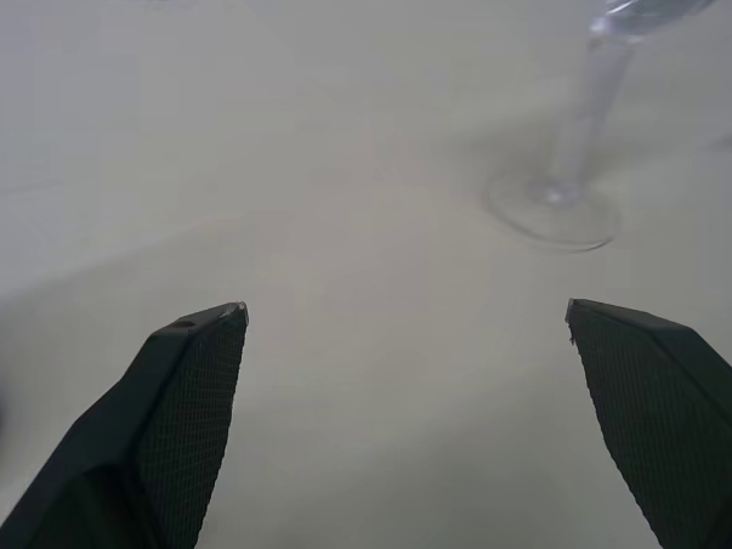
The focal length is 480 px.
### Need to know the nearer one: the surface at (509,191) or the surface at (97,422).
the surface at (97,422)

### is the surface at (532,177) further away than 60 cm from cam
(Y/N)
N

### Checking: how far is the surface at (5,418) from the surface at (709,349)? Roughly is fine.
21 cm

